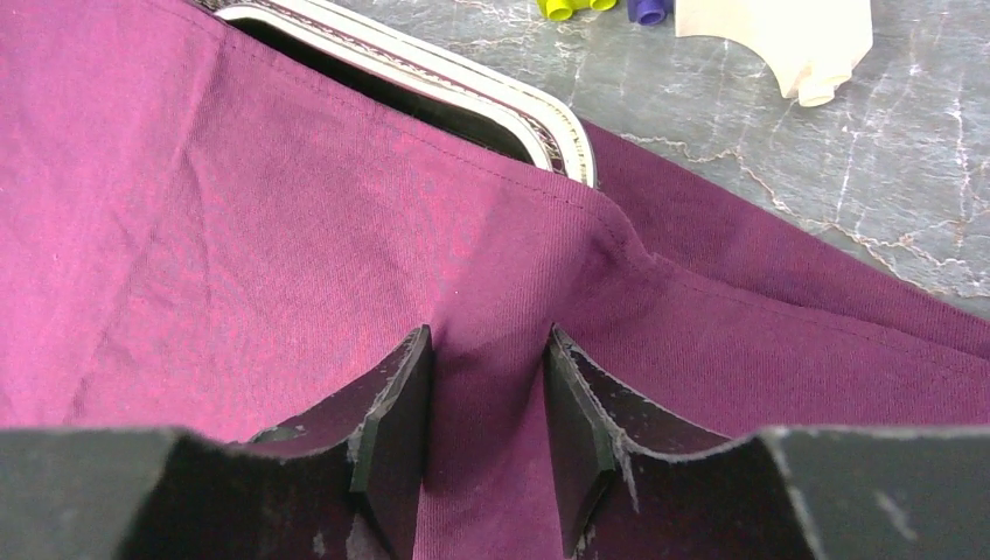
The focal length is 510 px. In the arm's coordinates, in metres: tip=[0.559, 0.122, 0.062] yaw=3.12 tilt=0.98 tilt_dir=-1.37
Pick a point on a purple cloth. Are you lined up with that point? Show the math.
Purple cloth: at (249, 222)
Where the gripper would land if lowered vertically: (487, 338)
Offset right in the image ~ -0.090 m
Offset up in the image ~ 0.039 m
Image right, in the arm's axes = (cos(yaw), sin(yaw)) = (cos(3.12), sin(3.12)) = (-1.000, 0.022)
Image up, in the arm's axes = (-sin(yaw), cos(yaw)) = (-0.022, -1.000)
Move = offset right * image right + offset up * image up = -0.090 * (-1.000, 0.022) + 0.039 * (-0.022, -1.000) = (0.089, -0.041) m
Target = tip + move = (0.559, 0.122) + (0.089, -0.041) = (0.648, 0.081) m
Length of the move = sqrt(0.089**2 + (-0.041)**2) = 0.098 m
Lined up (within 0.02 m)? 0.098 >= 0.02, so no
